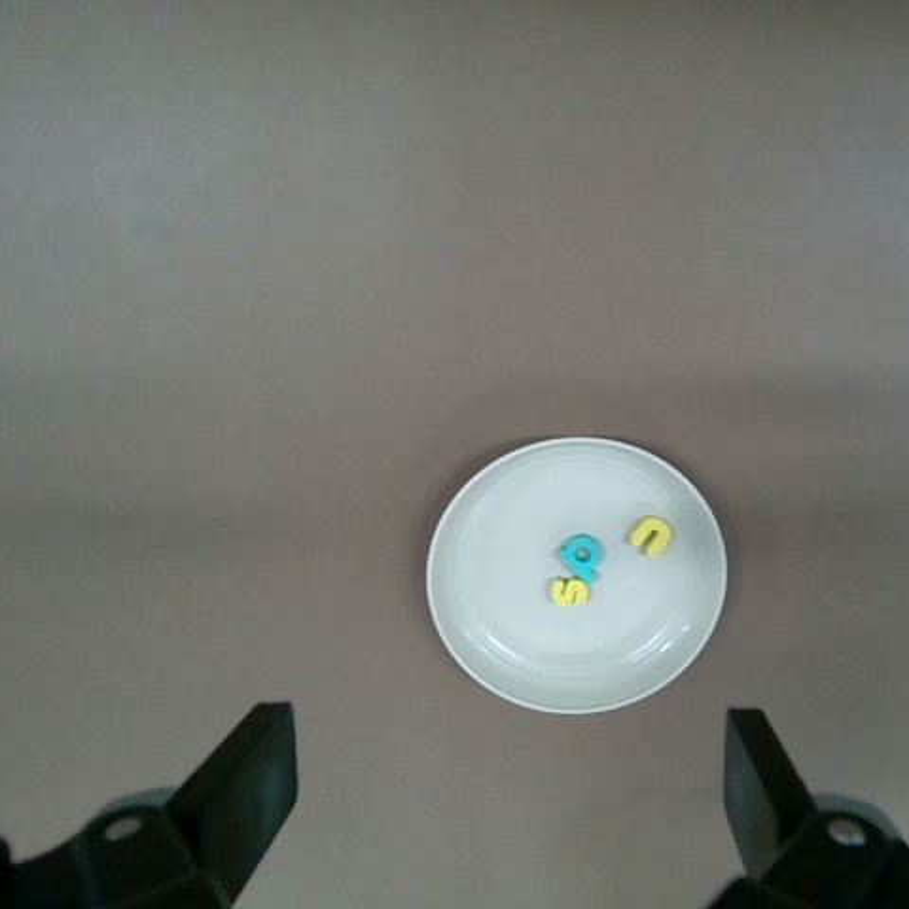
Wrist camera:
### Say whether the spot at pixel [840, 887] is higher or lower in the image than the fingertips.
lower

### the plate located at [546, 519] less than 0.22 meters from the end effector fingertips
nope

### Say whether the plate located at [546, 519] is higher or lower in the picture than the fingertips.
higher

